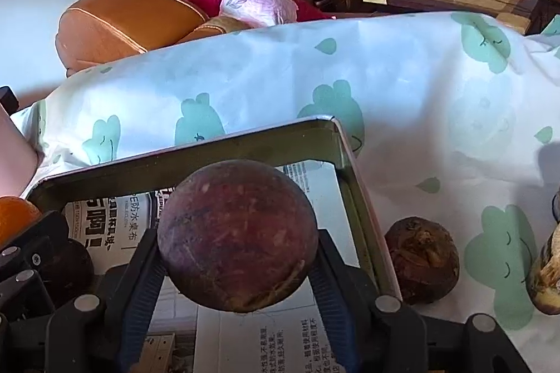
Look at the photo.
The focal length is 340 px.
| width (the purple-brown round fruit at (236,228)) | 46 mm. |
